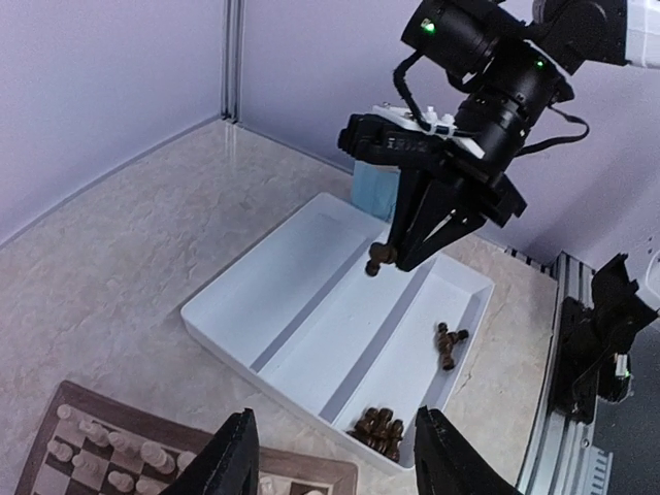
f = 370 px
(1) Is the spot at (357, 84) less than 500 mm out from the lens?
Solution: no
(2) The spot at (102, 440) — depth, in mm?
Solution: ~233 mm
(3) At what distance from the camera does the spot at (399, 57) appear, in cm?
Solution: ~52.7 cm
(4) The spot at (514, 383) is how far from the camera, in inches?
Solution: ~14.6 in
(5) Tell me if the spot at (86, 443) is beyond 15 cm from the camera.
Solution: yes
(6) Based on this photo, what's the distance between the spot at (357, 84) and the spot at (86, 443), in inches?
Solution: ~25.1 in
